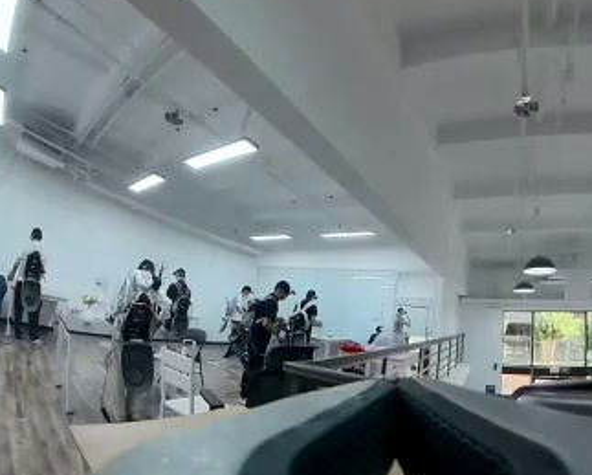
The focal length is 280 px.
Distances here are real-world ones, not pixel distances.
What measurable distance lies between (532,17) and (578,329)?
5.897 metres

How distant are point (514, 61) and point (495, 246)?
437.2 centimetres

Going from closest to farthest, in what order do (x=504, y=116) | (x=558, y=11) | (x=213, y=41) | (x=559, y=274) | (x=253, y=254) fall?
(x=213, y=41) → (x=558, y=11) → (x=504, y=116) → (x=559, y=274) → (x=253, y=254)

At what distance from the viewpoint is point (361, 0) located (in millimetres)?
1685

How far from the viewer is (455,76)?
233.4cm

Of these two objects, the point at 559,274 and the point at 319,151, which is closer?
the point at 319,151

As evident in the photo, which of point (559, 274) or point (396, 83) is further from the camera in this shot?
point (559, 274)

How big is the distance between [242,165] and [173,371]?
12.176 feet

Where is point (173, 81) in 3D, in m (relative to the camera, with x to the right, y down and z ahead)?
(-1.572, -1.835, 3.227)

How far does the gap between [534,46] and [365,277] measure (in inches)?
197.61

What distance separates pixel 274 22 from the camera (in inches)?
44.36

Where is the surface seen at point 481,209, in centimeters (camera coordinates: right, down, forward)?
(343.6, -56.8, 442.1)

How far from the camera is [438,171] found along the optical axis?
3.642 meters

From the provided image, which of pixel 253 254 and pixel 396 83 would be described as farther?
pixel 253 254

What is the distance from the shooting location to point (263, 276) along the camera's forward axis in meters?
6.822

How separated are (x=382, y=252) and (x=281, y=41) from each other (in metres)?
5.143

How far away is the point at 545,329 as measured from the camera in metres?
4.019

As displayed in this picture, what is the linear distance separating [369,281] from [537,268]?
338.3 cm

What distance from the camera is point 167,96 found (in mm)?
3485

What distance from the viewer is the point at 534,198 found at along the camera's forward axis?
11.577 ft

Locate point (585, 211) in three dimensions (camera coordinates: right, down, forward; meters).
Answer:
(5.157, -0.556, 3.227)

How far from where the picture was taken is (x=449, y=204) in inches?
169.35

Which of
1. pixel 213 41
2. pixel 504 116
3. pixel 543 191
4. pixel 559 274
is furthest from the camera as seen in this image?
pixel 559 274
